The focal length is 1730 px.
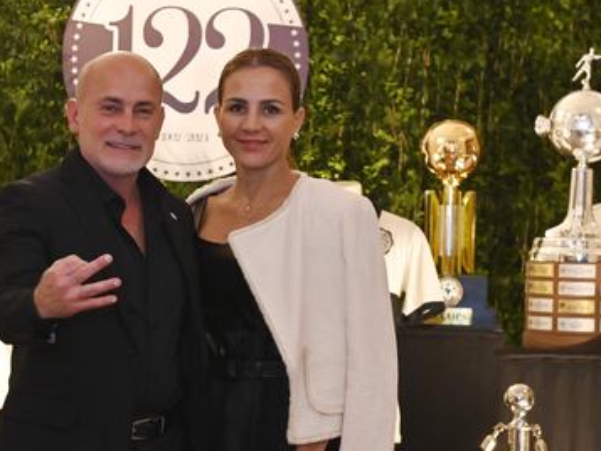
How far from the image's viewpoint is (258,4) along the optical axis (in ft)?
21.8

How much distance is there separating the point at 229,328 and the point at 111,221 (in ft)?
1.09

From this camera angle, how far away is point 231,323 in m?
3.24

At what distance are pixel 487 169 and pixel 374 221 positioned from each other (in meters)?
3.52

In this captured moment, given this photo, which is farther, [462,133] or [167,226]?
[462,133]

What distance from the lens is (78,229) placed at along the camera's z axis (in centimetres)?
304

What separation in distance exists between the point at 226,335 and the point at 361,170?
11.6 feet

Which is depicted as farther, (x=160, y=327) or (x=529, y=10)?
(x=529, y=10)

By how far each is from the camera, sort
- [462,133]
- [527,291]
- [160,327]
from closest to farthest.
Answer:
1. [160,327]
2. [527,291]
3. [462,133]

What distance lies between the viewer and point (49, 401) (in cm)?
299

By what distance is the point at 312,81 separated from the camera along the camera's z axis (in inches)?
265

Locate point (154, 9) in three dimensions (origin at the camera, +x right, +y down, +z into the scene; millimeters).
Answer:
(-561, -829, 6619)

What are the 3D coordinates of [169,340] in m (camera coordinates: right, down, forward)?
(-0.23, 0.20, 3.05)

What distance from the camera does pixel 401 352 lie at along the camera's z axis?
18.4ft

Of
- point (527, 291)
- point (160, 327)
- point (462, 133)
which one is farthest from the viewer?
point (462, 133)

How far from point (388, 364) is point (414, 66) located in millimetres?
3618

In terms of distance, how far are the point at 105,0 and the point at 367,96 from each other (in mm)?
1076

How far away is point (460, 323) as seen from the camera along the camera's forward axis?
5.72 metres

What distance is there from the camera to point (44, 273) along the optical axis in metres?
2.87

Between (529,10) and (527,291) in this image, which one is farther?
(529,10)

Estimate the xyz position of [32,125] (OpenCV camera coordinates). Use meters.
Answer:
(-1.04, -0.39, 6.67)

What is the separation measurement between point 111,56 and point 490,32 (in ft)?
12.7

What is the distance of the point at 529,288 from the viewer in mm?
4753
